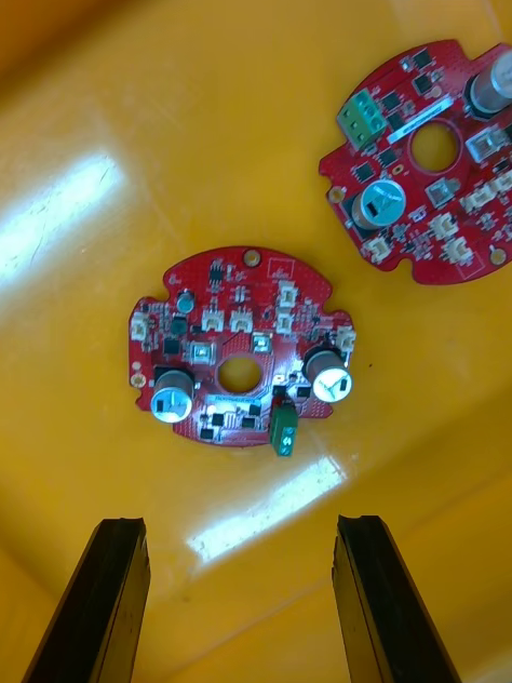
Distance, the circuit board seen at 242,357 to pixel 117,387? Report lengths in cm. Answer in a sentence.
The direct distance between the circuit board seen at 242,357 and pixel 117,387 works out to 5.6 cm.
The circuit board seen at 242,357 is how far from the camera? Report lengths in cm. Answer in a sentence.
The camera sees the circuit board seen at 242,357 at a depth of 17.9 cm.
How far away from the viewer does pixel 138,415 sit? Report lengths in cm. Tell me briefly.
Measured from the camera, pixel 138,415 is 18.7 cm away.
